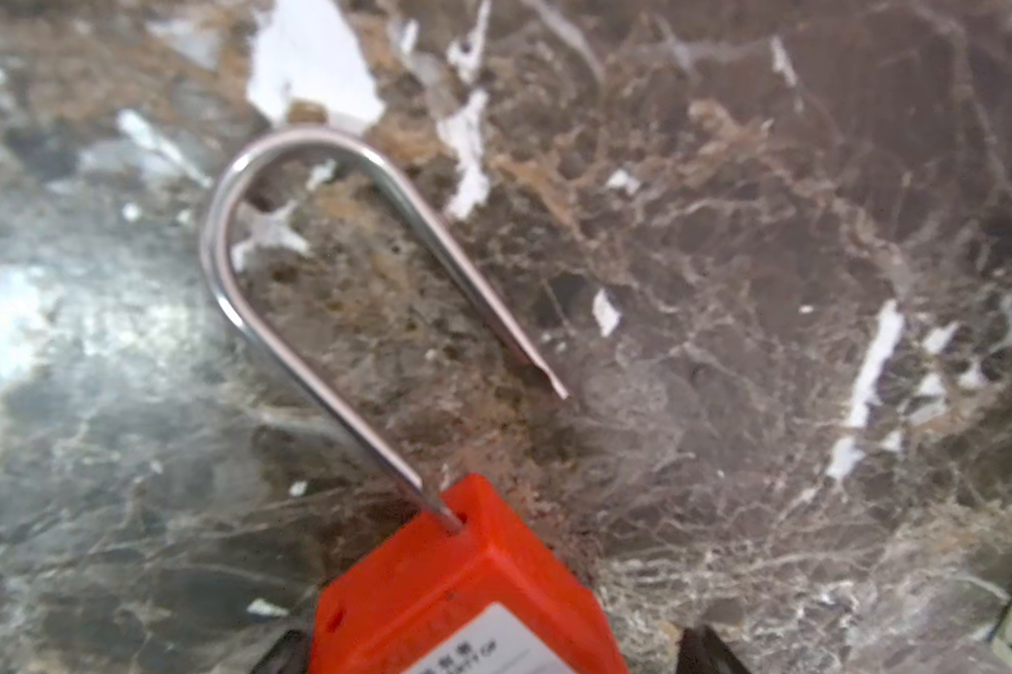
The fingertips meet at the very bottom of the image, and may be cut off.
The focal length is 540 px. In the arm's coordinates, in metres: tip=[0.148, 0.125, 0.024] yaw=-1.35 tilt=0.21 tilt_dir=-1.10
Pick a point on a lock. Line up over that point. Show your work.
Lock: at (465, 655)
Where the gripper would land: (490, 660)
Error right in the image ~ -0.005 m
Error up in the image ~ 0.006 m
Image right, in the arm's axes = (cos(yaw), sin(yaw)) = (cos(-1.35), sin(-1.35)) = (0.219, -0.976)
Image up, in the arm's axes = (-sin(yaw), cos(yaw)) = (0.976, 0.219)
Move = error right * image right + error up * image up = -0.005 * (0.219, -0.976) + 0.006 * (0.976, 0.219) = (0.005, 0.006) m
Goal = tip + move = (0.148, 0.125) + (0.005, 0.006) = (0.153, 0.131) m
Distance to move = sqrt(0.005**2 + 0.006**2) = 0.008 m
Already lined up (within 0.02 m)? 0.008 < 0.02, so yes
